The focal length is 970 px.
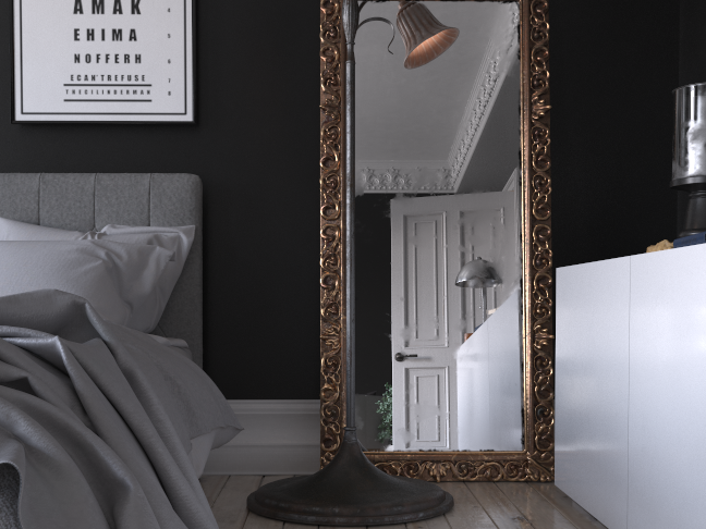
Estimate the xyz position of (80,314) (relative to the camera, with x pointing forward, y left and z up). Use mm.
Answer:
(2038, 577, -105)

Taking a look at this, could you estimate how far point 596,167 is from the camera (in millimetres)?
4283

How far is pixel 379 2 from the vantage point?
4.26 metres

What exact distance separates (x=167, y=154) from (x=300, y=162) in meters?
0.58

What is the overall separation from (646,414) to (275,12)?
2.51 metres

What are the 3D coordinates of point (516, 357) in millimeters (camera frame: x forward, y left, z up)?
(4071, -694, -394)

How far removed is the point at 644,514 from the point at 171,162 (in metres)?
2.54

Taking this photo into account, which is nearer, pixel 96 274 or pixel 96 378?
pixel 96 378

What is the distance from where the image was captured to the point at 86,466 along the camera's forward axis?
1650 millimetres

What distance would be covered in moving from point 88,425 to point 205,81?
2724mm

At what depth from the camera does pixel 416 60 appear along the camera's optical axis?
13.9 ft

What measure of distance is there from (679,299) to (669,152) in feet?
6.77

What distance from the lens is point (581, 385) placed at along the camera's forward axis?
3.32 metres

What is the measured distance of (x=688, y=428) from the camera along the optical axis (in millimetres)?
2313

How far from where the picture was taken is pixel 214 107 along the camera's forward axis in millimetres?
4259

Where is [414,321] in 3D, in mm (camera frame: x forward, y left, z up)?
(4083, -260, -243)

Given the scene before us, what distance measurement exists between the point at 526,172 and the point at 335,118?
85cm

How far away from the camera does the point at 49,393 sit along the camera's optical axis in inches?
67.0

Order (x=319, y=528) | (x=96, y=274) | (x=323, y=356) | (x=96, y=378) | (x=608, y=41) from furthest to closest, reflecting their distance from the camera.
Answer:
1. (x=608, y=41)
2. (x=323, y=356)
3. (x=96, y=274)
4. (x=319, y=528)
5. (x=96, y=378)

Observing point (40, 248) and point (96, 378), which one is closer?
point (96, 378)

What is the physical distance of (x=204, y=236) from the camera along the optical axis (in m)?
4.23

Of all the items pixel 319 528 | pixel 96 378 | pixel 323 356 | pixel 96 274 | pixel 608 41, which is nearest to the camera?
pixel 96 378
